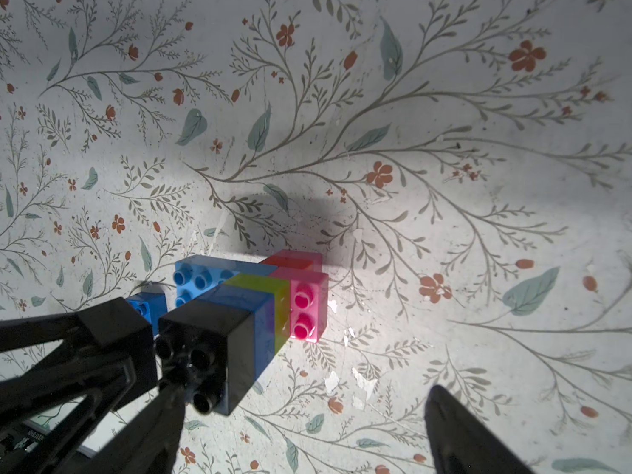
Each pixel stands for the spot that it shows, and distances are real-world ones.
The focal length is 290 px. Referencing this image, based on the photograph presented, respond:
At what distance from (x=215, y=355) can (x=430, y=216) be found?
0.142 metres

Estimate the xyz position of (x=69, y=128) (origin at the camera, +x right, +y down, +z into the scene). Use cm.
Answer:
(-23.6, -9.7, 26.6)

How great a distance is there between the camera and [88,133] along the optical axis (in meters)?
0.259

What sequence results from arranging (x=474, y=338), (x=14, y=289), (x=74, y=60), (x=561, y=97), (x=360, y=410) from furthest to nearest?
(x=14, y=289) → (x=74, y=60) → (x=360, y=410) → (x=474, y=338) → (x=561, y=97)

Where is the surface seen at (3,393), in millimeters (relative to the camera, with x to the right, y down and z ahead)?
(-96, 45, 84)

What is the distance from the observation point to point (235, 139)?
0.212 m

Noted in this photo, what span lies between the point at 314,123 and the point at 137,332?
0.151m

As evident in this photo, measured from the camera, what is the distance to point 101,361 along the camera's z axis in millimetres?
106

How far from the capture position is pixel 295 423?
0.237 meters

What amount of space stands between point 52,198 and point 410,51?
36.0 centimetres

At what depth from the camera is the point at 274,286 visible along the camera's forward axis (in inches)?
5.59

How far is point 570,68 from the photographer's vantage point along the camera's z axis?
147 mm

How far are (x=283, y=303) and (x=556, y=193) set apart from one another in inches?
6.14

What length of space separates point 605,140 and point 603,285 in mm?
71

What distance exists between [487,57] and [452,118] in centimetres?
3.2

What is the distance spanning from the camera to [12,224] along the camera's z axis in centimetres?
32.0

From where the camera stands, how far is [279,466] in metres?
0.250

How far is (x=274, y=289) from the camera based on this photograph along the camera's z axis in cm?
13.9

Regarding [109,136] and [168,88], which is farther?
[109,136]

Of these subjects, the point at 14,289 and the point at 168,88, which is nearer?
the point at 168,88

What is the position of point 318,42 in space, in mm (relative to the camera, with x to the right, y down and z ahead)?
(2, -116, 182)

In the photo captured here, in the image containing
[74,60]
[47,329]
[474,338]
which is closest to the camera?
[47,329]
